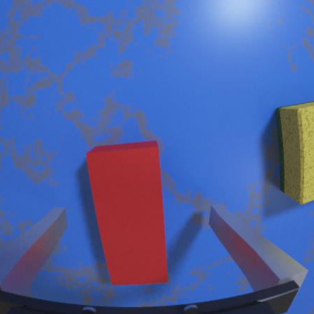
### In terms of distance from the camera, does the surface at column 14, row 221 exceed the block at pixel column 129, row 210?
Yes.

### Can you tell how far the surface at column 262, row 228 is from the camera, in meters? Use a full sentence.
From where the picture was taken, the surface at column 262, row 228 is about 0.179 meters away.

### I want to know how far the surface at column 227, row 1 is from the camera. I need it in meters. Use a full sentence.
The surface at column 227, row 1 is at a depth of 0.136 meters.

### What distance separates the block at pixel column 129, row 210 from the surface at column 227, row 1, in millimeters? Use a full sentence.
The block at pixel column 129, row 210 and the surface at column 227, row 1 are 173 millimeters apart.

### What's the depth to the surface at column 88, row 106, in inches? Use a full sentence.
The surface at column 88, row 106 lies at roughly 5.9 inches from the camera.

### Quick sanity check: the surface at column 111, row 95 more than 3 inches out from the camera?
Yes.

